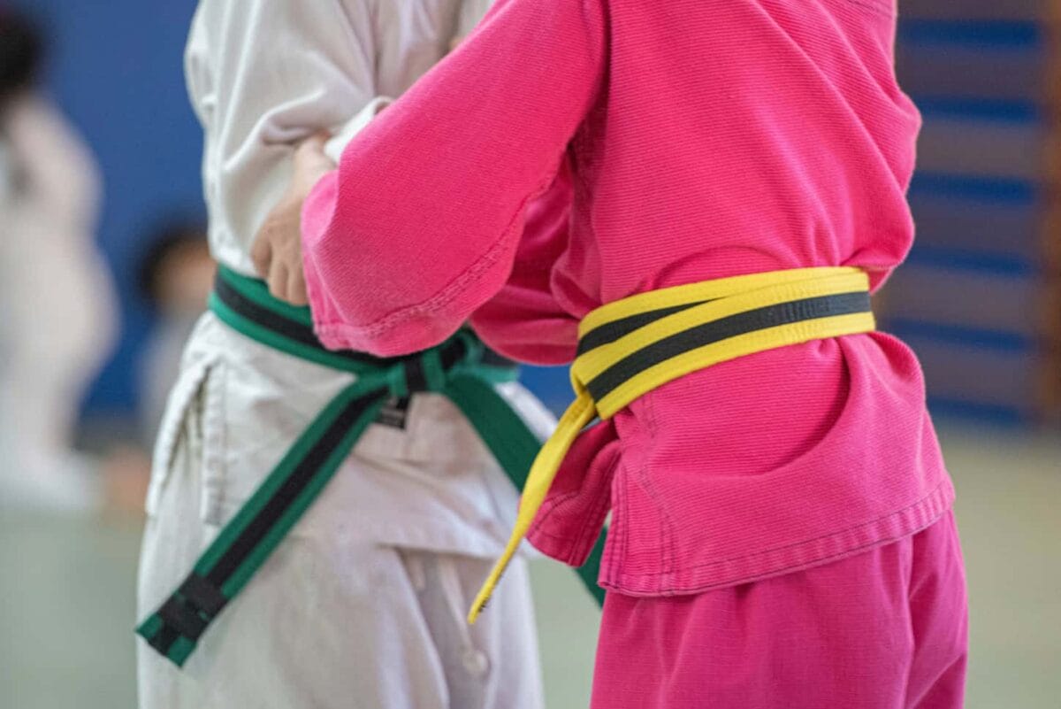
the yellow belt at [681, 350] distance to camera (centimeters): 147
